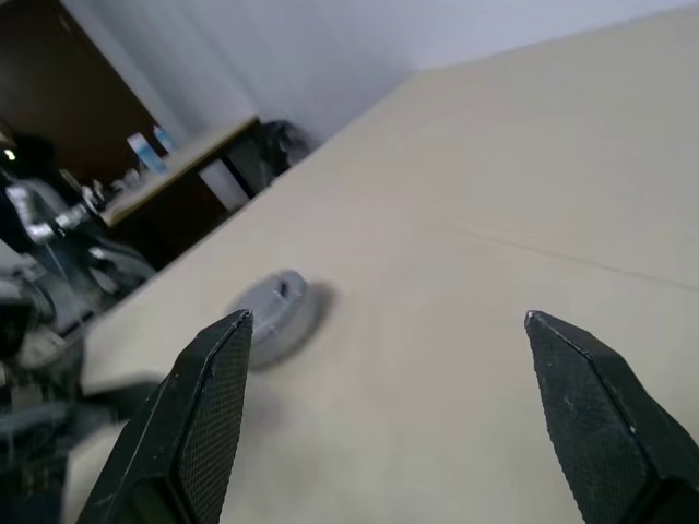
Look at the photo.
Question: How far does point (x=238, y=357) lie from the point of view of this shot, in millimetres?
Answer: 92 mm

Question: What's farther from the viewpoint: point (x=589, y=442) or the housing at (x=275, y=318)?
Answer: The housing at (x=275, y=318)

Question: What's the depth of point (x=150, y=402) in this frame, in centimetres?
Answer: 7.1 cm

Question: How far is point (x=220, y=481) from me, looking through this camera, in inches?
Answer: 3.0 in

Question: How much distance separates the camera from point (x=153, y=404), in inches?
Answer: 2.8 in

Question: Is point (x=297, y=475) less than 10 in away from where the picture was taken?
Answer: Yes

